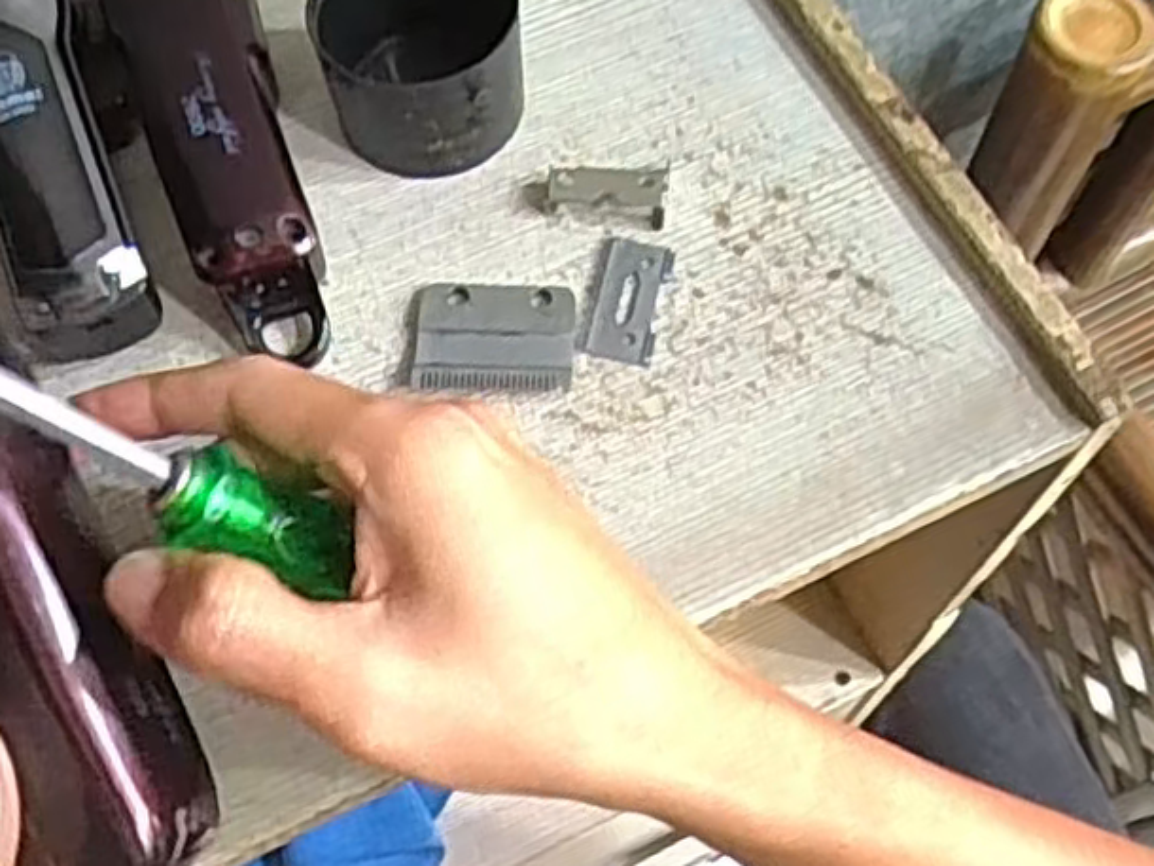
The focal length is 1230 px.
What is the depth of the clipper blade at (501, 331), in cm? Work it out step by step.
Edge pixels: (409, 336), (575, 340)
Real size ≈ 4.8 cm
Size in pixels = √((575 - 409)² + (340 - 336)²) = 166 px
Distance from the camera = focal length · real size / size in pixels = 1230 · 4.8 / 166 = 35.6 cm
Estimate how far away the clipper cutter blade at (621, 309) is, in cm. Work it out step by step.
Edge pixels: (639, 242), (611, 360)
Real size ≈ 3.6 cm
Size in pixels = √((639 - 611)² + (360 - 242)²) = 121 px
Distance from the camera = focal length · real size / size in pixels = 1230 · 3.6 / 121 = 36.6 cm
